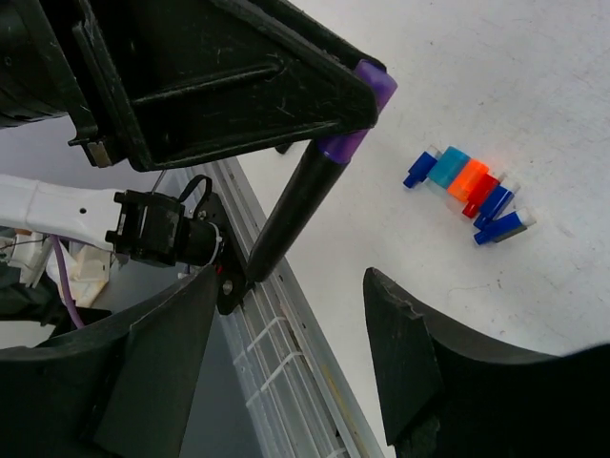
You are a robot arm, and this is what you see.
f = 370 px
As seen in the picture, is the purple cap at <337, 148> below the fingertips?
No.

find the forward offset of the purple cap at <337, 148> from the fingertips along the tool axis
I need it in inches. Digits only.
1.1

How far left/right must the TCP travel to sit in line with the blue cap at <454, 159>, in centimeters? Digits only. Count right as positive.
12.4

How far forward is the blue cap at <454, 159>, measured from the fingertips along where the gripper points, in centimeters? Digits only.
15.2

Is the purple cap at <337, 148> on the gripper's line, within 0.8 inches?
No.

